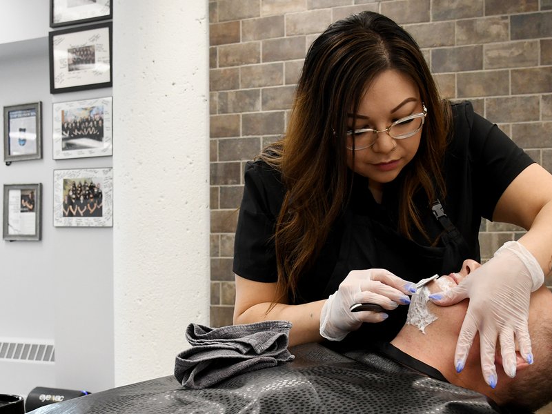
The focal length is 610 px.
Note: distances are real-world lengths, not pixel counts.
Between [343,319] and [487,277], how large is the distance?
29cm

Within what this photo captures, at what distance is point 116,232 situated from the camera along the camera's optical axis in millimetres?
2754

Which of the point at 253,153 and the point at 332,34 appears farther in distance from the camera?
the point at 253,153

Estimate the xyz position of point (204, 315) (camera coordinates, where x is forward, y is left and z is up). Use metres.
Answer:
(2.76, 0.32, -0.49)

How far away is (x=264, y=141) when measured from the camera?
2.80 m

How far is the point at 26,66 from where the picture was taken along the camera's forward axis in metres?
4.01

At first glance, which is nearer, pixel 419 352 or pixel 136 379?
pixel 419 352

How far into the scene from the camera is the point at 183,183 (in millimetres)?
2714

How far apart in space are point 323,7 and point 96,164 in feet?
5.14

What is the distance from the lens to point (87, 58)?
3320 millimetres

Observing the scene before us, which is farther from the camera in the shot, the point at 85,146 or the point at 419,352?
the point at 85,146

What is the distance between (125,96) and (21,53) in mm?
1663

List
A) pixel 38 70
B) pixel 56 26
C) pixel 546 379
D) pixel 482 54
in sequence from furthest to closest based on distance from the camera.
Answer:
pixel 38 70 → pixel 56 26 → pixel 482 54 → pixel 546 379

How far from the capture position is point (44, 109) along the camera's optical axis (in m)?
3.90

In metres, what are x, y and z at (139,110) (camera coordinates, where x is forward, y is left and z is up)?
(2.72, 0.61, 0.43)

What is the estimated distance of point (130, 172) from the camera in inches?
107

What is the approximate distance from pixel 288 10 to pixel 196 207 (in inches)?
38.2

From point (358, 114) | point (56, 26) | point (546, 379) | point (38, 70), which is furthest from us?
point (38, 70)

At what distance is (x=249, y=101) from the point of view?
280 centimetres

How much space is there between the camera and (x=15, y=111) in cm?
398

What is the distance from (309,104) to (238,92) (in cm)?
144

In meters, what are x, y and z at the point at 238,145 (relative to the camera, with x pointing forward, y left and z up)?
(2.81, 0.17, 0.28)

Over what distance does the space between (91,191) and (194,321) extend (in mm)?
1169
